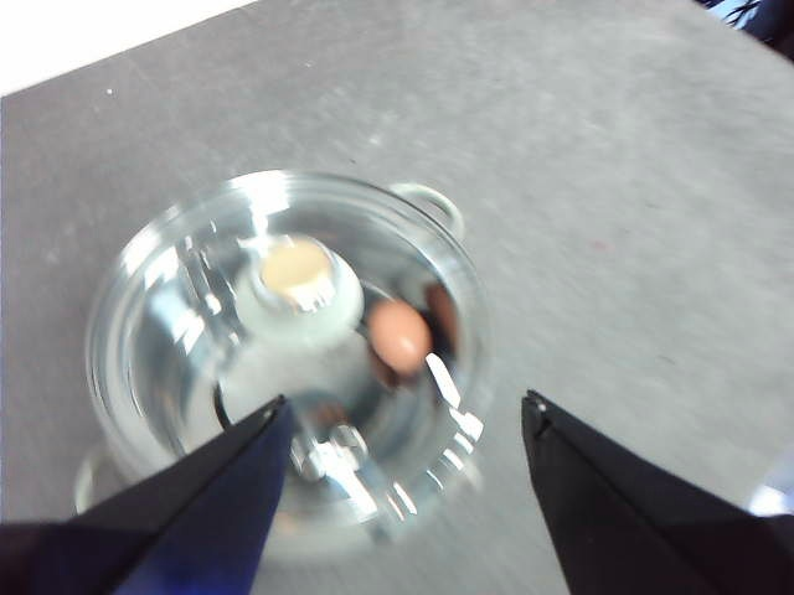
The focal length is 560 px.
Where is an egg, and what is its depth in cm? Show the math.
Location: (398, 327)
Edge pixels: (373, 309), (424, 360)
Span in the image = √((424 − 373)² + (360 − 309)²) = 72 px
Real span ≈ 5.6 cm
Depth = focal length × real span / span in the image = 560 × 5.6 / 72 = 43.6 cm
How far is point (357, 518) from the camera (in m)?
0.30
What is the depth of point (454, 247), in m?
0.40
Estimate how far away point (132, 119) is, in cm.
60.4
